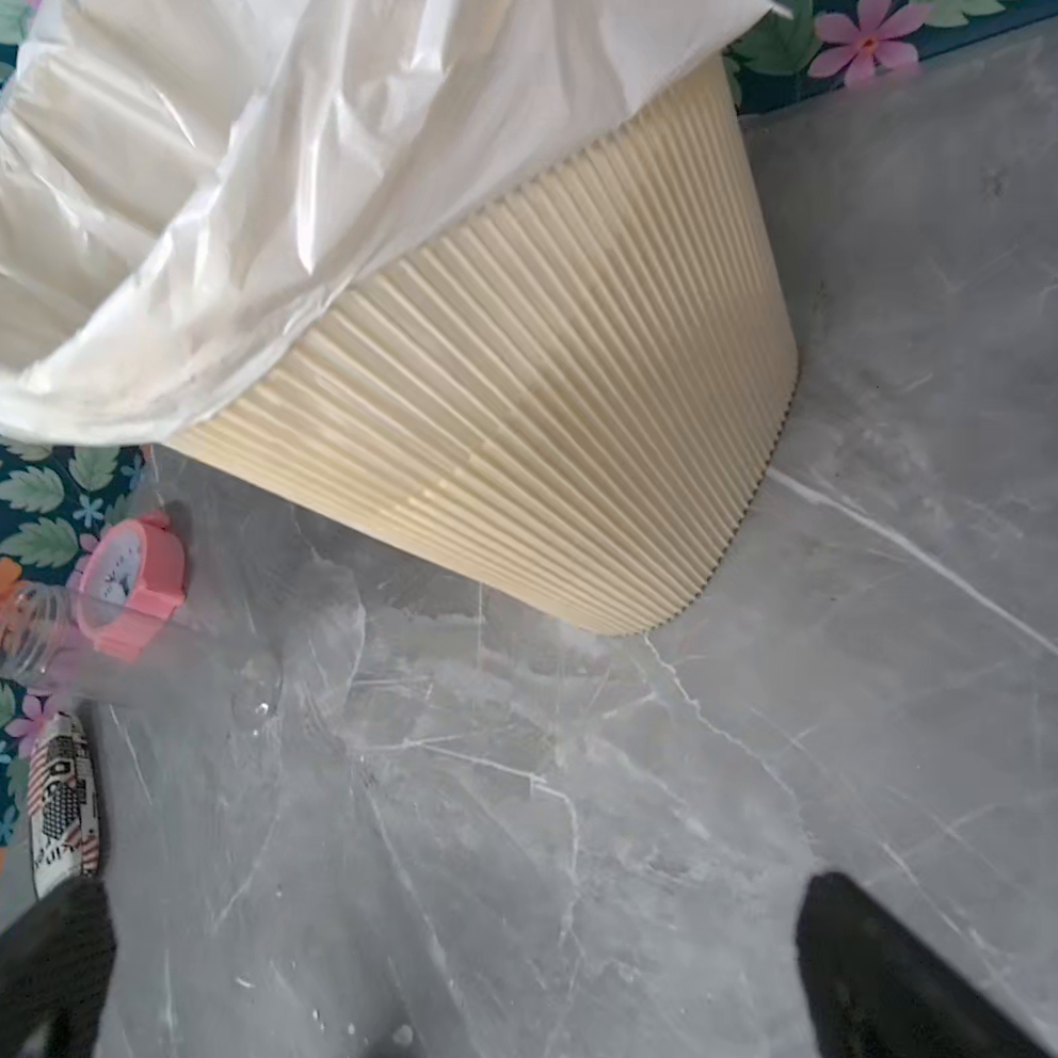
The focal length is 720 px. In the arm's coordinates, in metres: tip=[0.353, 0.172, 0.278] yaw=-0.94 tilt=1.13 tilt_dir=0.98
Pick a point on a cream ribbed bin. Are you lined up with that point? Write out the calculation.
Cream ribbed bin: pixel (524, 407)
Spot straight below the gripper: (848, 961)
Offset right in the image ≈ -0.013 m
Offset up in the image ≈ 0.126 m
Image right, in the arm's axes = (cos(yaw), sin(yaw)) = (cos(-0.94), sin(-0.94)) = (0.590, -0.808)
Image up, in the arm's axes = (-sin(yaw), cos(yaw)) = (0.808, 0.590)
Move = offset right × image right + offset up × image up = -0.013 × (0.590, -0.808) + 0.126 × (0.808, 0.590) = (0.094, 0.085) m
New position = tip + move = (0.353, 0.172) + (0.094, 0.085) = (0.447, 0.257) m
Length of the move = √(0.094² + 0.085²) = 0.127 m
Lined up (within 0.02 m)? 0.127 ≥ 0.02, so no
